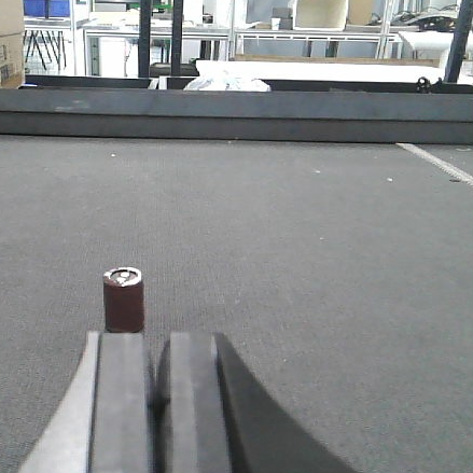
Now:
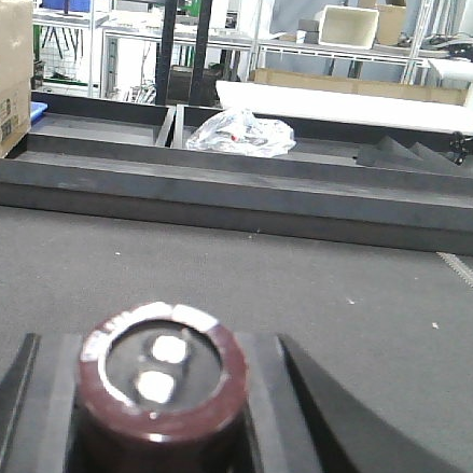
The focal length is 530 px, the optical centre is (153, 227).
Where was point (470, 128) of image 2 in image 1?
[437, 78]
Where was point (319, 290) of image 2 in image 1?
[290, 167]
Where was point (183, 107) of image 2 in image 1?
[165, 77]
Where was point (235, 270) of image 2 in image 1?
[216, 159]
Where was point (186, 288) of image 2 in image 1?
[174, 170]
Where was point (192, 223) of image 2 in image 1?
[177, 135]
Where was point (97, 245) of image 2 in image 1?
[94, 151]
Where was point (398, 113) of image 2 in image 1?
[369, 73]
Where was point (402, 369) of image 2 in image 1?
[360, 202]
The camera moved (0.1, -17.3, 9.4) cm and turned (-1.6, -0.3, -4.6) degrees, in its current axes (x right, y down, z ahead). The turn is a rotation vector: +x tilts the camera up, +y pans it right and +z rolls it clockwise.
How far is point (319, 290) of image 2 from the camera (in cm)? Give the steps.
Match in image 1: (290, 167)
Lens distortion: small
With the camera's turn undone = (290, 167) rotated by (1.6, 0.3, 4.6) degrees = (298, 163)
Disparity in y = 163 - 290 = -127 px
Pixels from centre = 163 - 227 = -64 px
Depth = (focal length * move down - pixels from centre * move ahead) / disparity = (530 * (-17.3) - (-64) * 9.4) / (-127) = (-9169 - (-601.6)) / (-127) = -8567.4 / (-127) = 67.5 cm
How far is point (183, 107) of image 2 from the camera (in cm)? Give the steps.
Match in image 1: (165, 77)
Lens distortion: small
With the camera's turn undone = (165, 77) rotated by (1.6, 0.3, 4.6) degrees = (181, 62)
Disparity in y = 62 - 107 = -45 px
Pixels from centre = 62 - 227 = -165 px
Depth = (focal length * move down - pixels from centre * move ahead) / disparity = (530 * (-17.3) - (-165) * 9.4) / (-45) = (-9169 - (-1551)) / (-45) = -7618 / (-45) = 169.3 cm
